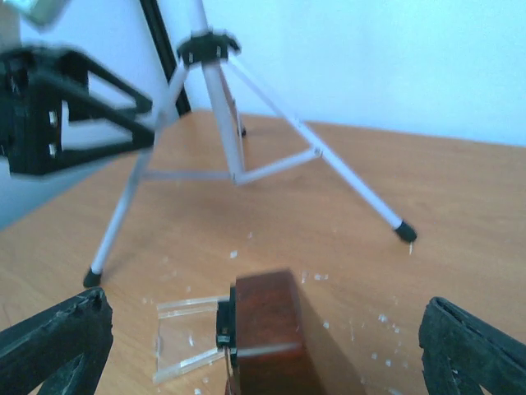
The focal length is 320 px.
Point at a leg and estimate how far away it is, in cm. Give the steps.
Position in the image: (404, 230)
Endpoints: (230, 56), (413, 240)
Span in pixels = √((413 - 230)² + (240 - 56)²) = 260 px
True span ≈ 29.8 cm
Depth = focal length · true span / span in pixels = 320 · 29.8 / 260 = 36.7 cm
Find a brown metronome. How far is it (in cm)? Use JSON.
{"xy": [276, 341], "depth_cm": 11.3}
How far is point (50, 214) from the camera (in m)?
0.57
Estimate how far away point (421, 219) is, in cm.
41.5
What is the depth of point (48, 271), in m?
0.46
